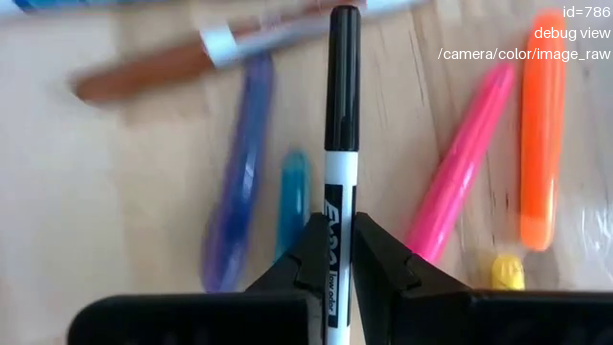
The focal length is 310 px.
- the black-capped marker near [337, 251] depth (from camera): 10.0 cm
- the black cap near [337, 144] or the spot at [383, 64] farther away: the spot at [383, 64]
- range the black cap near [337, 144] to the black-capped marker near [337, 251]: 3.4 cm
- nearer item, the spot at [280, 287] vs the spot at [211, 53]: the spot at [280, 287]
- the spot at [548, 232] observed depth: 11.9 cm
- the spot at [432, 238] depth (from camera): 11.2 cm
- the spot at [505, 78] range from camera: 11.9 cm
